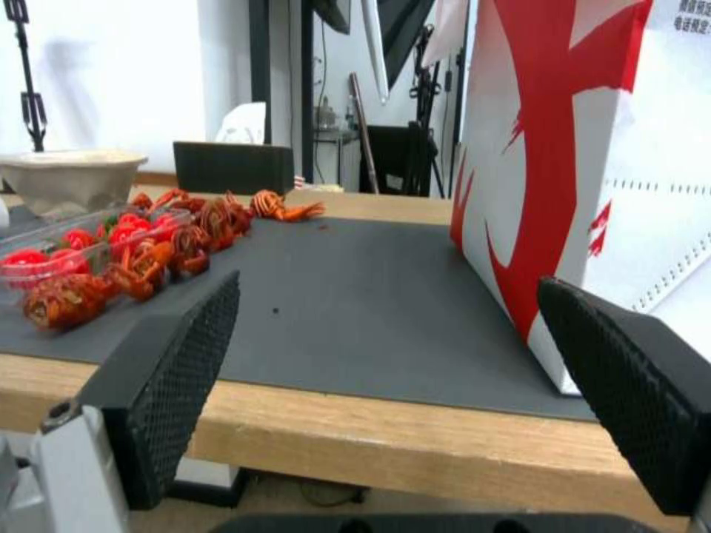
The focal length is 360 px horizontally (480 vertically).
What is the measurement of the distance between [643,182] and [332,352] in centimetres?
19.6

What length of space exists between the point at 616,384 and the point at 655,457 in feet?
0.044

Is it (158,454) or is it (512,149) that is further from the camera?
(512,149)

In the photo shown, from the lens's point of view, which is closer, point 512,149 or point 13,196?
point 512,149

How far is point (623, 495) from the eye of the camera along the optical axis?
0.167 meters

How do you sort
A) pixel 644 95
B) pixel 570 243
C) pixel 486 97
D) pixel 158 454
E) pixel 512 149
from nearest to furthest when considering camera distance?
pixel 158 454
pixel 644 95
pixel 570 243
pixel 512 149
pixel 486 97

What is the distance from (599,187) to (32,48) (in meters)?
1.172

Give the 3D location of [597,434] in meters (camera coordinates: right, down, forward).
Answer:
(0.128, 0.066, 0.189)

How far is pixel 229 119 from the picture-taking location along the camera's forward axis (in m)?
0.787

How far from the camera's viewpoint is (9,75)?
867 mm

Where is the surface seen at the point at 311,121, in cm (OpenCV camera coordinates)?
(-18.7, -45.1, 146.3)

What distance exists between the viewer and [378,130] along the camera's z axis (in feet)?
9.028

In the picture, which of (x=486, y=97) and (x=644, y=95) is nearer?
(x=644, y=95)

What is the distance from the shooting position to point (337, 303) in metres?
0.322

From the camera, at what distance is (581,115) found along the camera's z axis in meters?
0.198

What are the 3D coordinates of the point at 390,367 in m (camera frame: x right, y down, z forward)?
(0.022, 0.050, 0.241)

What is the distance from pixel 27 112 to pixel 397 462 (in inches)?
38.36

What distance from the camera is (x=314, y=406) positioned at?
20.7 cm

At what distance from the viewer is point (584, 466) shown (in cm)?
17.2

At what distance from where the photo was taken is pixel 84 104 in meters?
0.863

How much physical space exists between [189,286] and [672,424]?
34.7 cm

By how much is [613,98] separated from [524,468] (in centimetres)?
14.5

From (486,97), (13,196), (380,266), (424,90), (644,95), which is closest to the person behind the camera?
(644,95)
